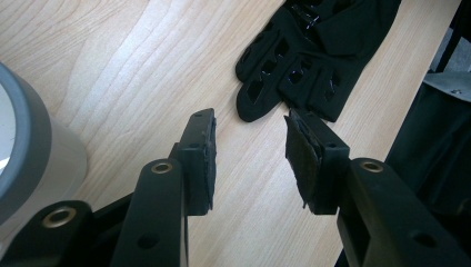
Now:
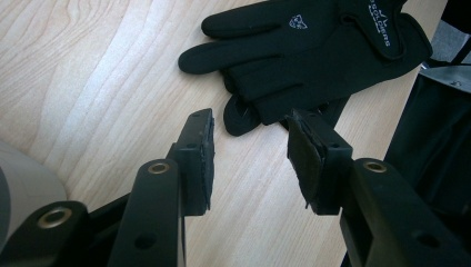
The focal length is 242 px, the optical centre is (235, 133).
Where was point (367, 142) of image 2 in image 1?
[373, 136]
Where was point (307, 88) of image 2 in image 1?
[317, 78]
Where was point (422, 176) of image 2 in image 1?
[425, 174]
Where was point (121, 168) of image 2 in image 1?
[138, 138]
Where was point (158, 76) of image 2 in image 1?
[178, 57]
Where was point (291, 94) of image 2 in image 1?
[302, 82]
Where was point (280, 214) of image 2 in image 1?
[285, 195]
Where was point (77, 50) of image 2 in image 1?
[105, 27]
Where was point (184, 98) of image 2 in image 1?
[201, 79]
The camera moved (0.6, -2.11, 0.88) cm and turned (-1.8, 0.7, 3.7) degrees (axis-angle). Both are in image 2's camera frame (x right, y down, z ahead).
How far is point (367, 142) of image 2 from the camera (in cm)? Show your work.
Match in image 1: (373, 136)
Lens distortion: small
Corrected for the turn = (373, 136) rotated by (1.8, -0.7, -3.7) degrees = (369, 120)
Parallax in y = 120 - 142 = -22 px
Pixels from centre = 120 - 133 = -13 px
Depth = (focal length * move down - pixels from centre * move ahead) / parallax = (242 * (-2.11) - (-13) * 0.88) / (-22) = (-510.62 - (-11.44)) / (-22) = -499.18 / (-22) = 22.7 cm
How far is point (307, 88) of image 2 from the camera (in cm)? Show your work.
Match in image 1: (317, 78)
Lens distortion: small
Corrected for the turn = (317, 78) rotated by (1.8, -0.7, -3.7) degrees = (310, 65)
Parallax in y = 65 - 88 = -23 px
Pixels from centre = 65 - 133 = -68 px
Depth = (focal length * move down - pixels from centre * move ahead) / parallax = (242 * (-2.11) - (-68) * 0.88) / (-23) = (-510.62 - (-59.84)) / (-23) = -450.78 / (-23) = 19.6 cm
